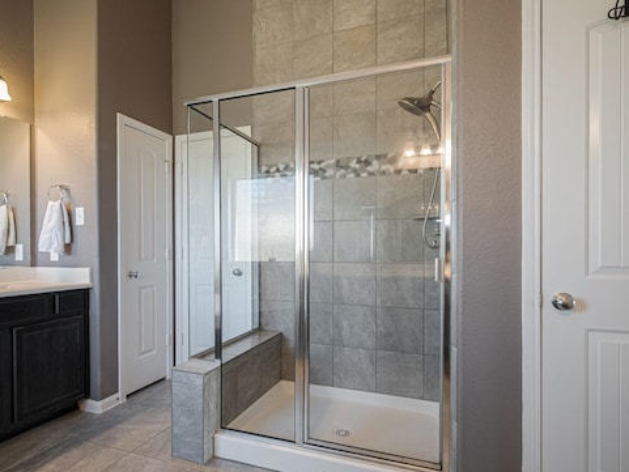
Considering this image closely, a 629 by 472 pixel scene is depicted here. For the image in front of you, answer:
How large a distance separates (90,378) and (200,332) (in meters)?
0.81

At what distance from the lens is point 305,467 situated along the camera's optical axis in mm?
1634

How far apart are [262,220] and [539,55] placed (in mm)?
1717

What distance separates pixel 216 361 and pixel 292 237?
2.85 feet

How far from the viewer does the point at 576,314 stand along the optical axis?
1.23m

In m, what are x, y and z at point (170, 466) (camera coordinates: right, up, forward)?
(-0.76, -1.22, 1.70)

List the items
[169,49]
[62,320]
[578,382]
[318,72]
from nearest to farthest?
[578,382] → [62,320] → [318,72] → [169,49]

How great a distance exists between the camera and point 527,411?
1.25 m

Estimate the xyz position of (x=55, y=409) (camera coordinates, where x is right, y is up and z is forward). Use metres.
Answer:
(-1.69, -1.14, 2.12)

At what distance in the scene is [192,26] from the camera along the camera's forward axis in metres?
3.13

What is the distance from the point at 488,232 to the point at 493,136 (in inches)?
14.6

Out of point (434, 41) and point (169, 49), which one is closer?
point (434, 41)

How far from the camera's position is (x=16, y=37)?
8.14 ft

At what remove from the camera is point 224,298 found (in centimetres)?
214

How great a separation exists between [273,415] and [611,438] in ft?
5.30

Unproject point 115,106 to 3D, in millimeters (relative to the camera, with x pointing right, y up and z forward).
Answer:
(-1517, 982, 2555)

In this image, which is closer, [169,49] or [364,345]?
[364,345]

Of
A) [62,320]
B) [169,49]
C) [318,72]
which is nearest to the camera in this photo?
[62,320]

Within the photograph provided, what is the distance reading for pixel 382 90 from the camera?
220 cm

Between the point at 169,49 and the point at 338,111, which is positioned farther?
the point at 169,49

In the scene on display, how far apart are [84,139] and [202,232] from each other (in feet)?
3.42

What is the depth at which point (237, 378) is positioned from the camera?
6.75ft

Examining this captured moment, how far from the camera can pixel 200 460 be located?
1.72m
